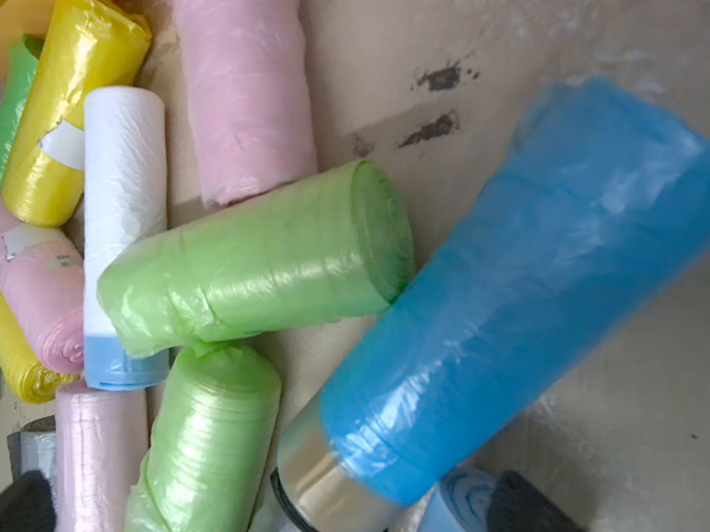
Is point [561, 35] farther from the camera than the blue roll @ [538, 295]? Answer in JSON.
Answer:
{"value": true}
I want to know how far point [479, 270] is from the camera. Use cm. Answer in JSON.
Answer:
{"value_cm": 14}
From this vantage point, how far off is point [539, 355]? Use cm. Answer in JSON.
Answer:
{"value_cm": 13}
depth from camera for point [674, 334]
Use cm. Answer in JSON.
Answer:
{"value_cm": 15}
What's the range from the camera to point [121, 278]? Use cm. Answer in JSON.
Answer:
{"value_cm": 19}
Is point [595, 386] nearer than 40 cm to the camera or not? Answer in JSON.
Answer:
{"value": true}
